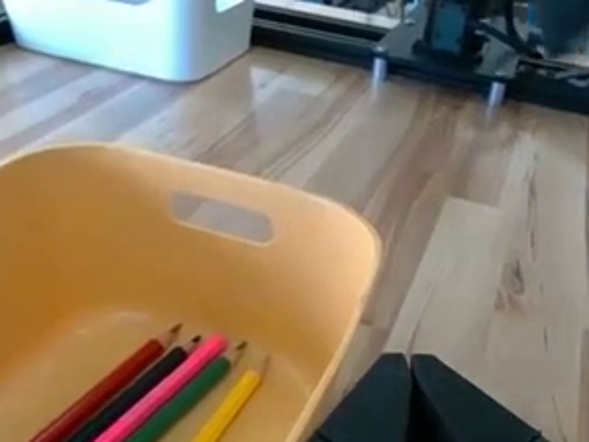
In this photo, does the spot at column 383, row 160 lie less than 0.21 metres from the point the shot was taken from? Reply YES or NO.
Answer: NO
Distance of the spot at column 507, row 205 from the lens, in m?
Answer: 0.399
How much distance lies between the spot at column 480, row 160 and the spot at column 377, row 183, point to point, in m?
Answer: 0.089
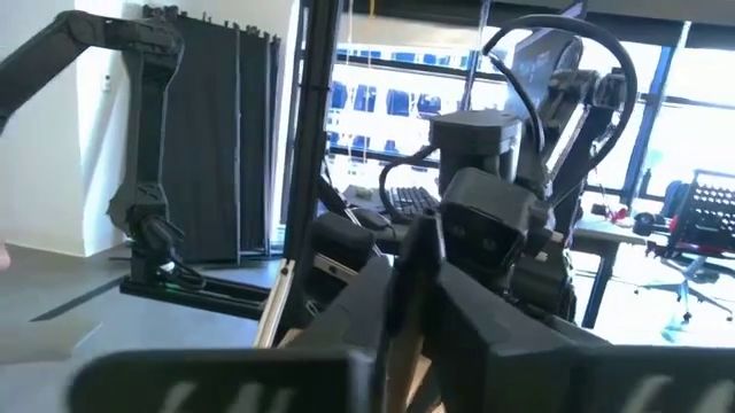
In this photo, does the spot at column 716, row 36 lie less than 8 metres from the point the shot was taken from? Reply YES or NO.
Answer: YES
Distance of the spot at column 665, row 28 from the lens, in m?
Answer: 3.191
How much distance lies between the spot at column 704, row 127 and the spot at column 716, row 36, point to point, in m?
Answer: 0.753
